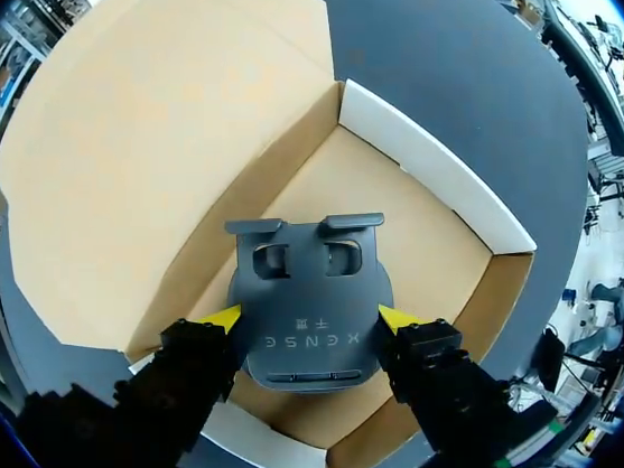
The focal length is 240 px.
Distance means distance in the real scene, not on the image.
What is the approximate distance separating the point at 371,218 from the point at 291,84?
6.7 cm

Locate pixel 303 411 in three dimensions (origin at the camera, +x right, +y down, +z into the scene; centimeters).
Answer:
(-0.6, 11.2, 11.8)

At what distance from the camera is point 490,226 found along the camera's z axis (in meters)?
0.11

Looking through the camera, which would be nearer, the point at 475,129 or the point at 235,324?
the point at 235,324

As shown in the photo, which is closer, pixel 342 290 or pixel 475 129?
pixel 342 290

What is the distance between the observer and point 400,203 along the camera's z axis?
128 mm

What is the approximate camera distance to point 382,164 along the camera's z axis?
12.9cm

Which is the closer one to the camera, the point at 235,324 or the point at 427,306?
the point at 235,324

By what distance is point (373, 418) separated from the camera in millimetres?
116

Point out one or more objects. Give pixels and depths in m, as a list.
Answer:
- dark grey metal phone stand (307, 279): 0.091 m
- box floor (434, 250): 0.126 m

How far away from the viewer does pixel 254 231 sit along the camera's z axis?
84mm

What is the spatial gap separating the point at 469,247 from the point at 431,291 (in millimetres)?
38

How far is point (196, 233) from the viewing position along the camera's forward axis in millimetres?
91

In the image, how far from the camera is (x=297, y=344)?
3.48 inches

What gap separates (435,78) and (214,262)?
0.20 metres

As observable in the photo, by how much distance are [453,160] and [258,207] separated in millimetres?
98

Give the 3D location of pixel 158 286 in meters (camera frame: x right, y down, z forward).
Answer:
(-0.068, 0.024, 0.088)

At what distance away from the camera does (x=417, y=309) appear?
0.12 metres
